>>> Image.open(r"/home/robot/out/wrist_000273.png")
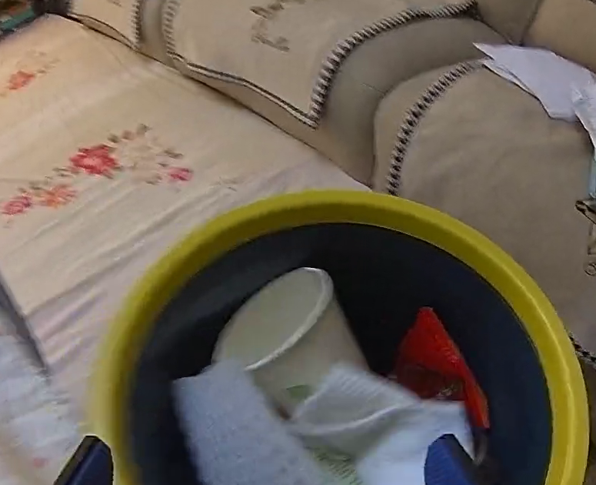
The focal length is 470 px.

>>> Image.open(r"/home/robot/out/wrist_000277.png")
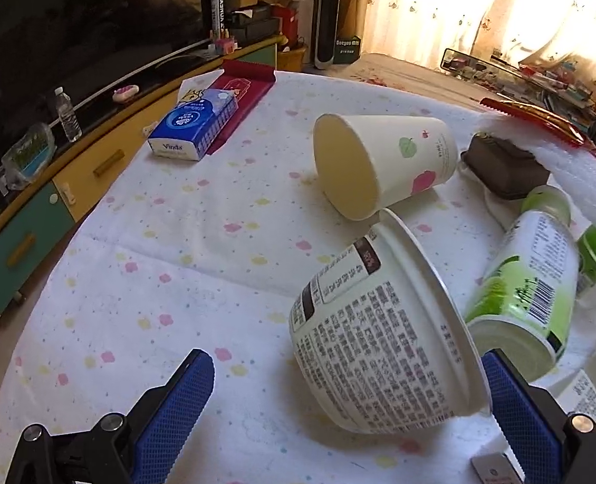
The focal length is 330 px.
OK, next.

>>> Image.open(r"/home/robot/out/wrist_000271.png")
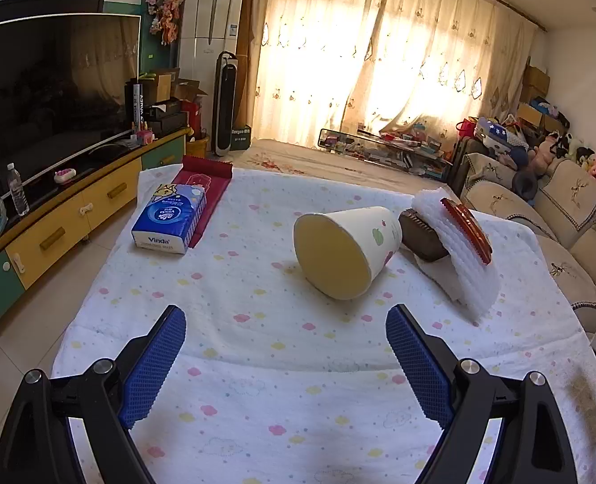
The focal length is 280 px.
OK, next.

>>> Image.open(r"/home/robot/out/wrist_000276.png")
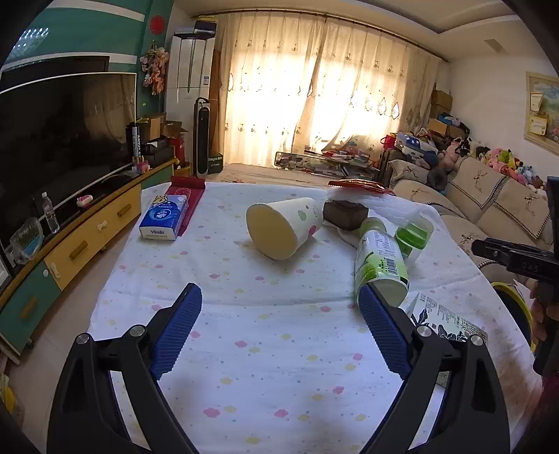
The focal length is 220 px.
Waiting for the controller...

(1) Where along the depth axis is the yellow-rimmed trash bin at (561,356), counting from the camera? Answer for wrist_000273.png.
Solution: 19.6 centimetres
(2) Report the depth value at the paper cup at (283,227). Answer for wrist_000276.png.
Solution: 23.2 centimetres
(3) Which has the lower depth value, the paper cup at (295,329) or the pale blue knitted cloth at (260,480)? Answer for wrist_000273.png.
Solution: the pale blue knitted cloth
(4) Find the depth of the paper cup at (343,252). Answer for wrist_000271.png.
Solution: 19.8 centimetres
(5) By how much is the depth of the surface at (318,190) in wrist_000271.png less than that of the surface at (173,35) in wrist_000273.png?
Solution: 80.0 centimetres
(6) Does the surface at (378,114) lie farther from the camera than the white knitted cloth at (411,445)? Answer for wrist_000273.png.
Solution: yes
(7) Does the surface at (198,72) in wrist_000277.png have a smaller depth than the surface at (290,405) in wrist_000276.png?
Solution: no
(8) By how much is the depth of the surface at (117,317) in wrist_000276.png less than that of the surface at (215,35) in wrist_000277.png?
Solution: 135.6 centimetres
